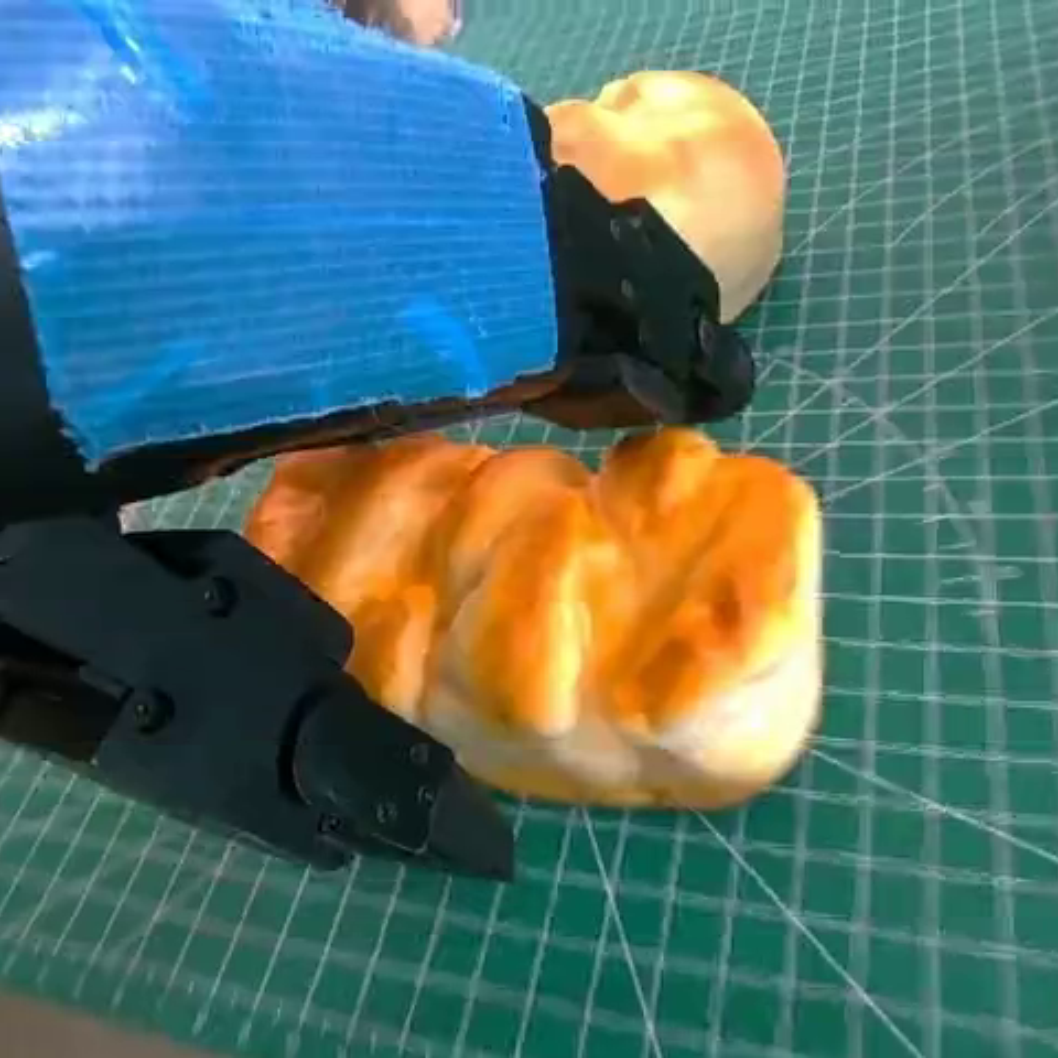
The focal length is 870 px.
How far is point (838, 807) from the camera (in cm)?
13.8
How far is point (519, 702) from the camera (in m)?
0.127
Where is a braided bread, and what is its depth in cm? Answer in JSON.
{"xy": [569, 607], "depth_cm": 12.9}
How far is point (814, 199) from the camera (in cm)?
23.8
